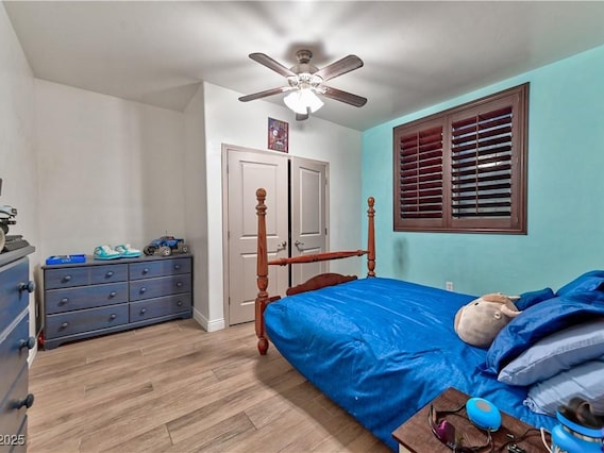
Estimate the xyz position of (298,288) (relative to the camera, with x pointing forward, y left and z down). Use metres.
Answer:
(2.30, 0.03, 0.54)

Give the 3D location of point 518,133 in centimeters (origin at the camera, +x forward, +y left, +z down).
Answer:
(259, -215, -92)

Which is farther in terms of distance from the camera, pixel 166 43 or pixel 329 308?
pixel 166 43

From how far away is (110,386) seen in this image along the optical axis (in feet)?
6.18

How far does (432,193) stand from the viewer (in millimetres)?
3310

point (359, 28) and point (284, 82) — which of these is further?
point (284, 82)

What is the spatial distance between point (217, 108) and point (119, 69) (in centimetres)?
91

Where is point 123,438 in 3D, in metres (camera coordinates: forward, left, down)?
(1.43, 0.96, 1.14)

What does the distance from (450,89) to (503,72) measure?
469 mm

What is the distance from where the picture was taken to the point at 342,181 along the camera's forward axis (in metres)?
4.03

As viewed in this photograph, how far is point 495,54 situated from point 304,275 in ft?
9.92

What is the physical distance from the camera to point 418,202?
3464 millimetres

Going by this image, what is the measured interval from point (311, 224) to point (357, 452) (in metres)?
2.62

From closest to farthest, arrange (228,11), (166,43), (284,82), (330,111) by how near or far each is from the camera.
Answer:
(228,11), (166,43), (284,82), (330,111)

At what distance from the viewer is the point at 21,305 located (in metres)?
0.99

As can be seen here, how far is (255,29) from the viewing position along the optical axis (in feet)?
6.41

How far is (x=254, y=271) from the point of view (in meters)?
3.14

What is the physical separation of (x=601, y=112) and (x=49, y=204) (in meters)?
5.17

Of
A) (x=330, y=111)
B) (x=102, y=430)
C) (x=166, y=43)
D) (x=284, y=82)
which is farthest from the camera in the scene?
(x=330, y=111)

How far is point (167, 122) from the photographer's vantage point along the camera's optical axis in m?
3.42

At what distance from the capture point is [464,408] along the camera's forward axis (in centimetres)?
86

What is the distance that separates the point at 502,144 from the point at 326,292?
2.42m

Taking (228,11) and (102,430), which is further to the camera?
(228,11)
